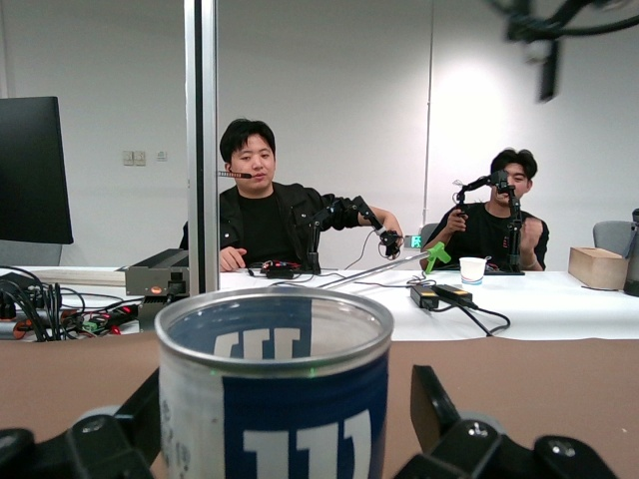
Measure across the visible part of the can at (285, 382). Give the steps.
Physical size ≈ 6.5 cm
Edge pixels: (159, 382), (387, 382)
Apparent size = 387 − 159 = 228 px
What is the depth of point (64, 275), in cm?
109.0
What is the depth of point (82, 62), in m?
3.15
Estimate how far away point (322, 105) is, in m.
3.40
